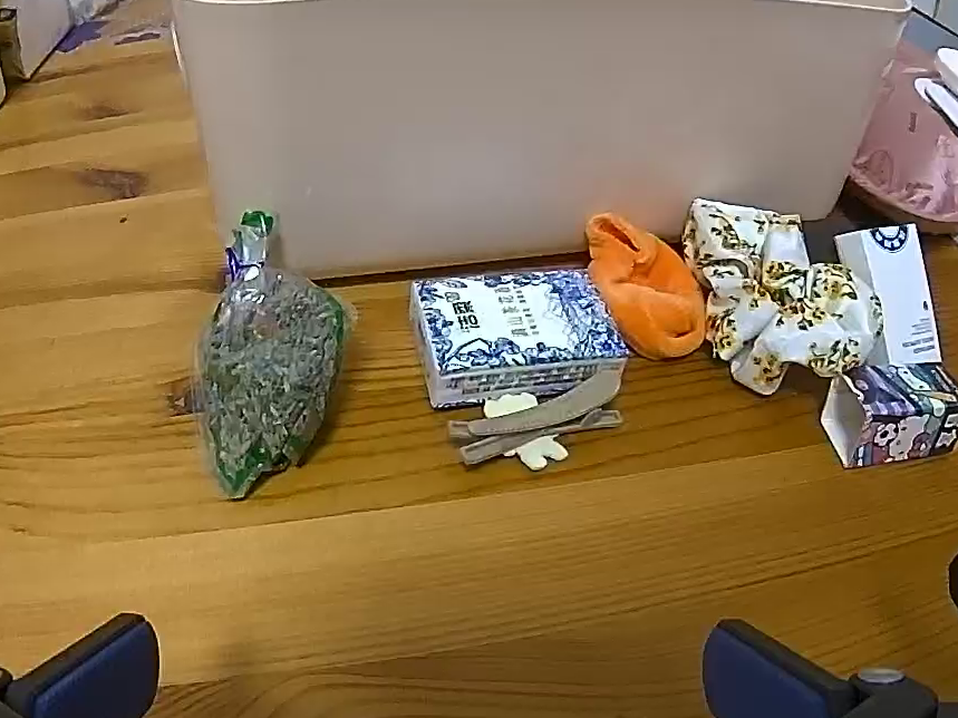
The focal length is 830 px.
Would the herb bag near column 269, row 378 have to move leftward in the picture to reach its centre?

no

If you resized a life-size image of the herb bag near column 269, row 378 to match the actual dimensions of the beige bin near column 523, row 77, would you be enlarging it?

yes

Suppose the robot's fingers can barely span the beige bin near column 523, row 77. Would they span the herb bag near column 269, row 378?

yes

